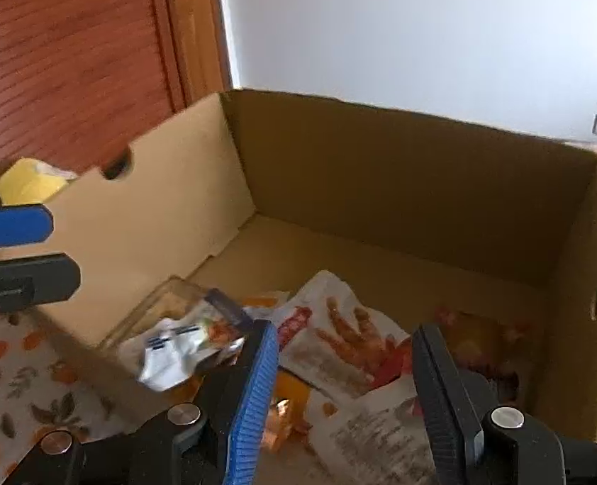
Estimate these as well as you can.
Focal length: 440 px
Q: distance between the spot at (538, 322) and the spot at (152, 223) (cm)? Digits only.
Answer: 29.1
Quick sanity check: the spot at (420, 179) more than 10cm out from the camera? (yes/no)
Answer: Yes.
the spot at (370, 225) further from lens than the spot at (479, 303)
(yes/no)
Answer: Yes.
